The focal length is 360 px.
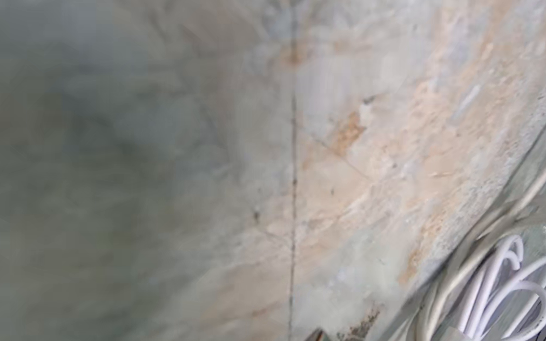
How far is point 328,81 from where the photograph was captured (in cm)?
5.8

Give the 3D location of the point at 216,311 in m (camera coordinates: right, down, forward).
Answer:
(-0.009, 0.023, 0.066)

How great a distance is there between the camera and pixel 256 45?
0.159 feet

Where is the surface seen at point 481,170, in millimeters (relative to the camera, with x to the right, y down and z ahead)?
(69, 0, 112)

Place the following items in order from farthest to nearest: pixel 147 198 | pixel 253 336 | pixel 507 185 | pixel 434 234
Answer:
pixel 507 185, pixel 434 234, pixel 253 336, pixel 147 198

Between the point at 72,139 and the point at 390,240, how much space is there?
3.03 inches

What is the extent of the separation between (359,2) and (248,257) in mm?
43

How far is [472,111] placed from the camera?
90mm

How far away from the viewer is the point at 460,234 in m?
0.126

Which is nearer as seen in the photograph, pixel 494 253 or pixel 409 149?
pixel 409 149

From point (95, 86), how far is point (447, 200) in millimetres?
97

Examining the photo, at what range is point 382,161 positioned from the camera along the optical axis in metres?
0.076

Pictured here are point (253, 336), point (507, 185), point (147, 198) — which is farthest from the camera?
point (507, 185)

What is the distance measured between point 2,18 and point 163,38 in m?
0.013

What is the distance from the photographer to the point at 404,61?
0.066m

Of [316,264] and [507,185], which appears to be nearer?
[316,264]

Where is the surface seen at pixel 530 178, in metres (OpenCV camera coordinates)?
(0.119, 0.003, 0.152)

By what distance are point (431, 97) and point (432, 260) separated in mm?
66

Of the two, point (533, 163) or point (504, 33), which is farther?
point (533, 163)

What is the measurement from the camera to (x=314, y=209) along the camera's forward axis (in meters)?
0.069

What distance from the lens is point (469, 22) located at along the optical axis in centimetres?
7.2

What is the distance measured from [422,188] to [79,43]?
80mm

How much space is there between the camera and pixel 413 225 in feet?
0.322
